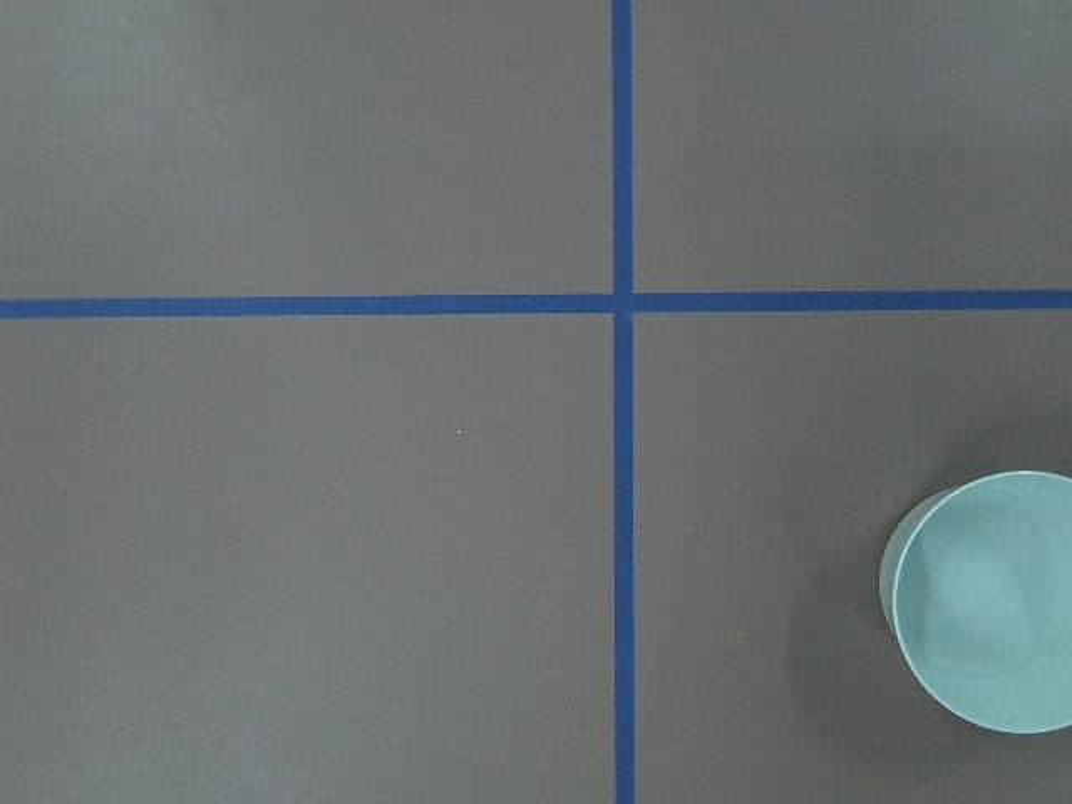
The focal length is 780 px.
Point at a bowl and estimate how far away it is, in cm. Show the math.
Location: (992, 600)
Opposite edges: (974, 479), (974, 724)
Span in the image = 724 - 479 = 245 px
Physical span ~ 11.9 cm
Distance = focal length * physical span / span in the image = 780 * 11.9 / 245 = 37.9 cm
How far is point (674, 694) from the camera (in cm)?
40.7
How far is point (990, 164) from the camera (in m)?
0.402
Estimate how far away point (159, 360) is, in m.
0.418
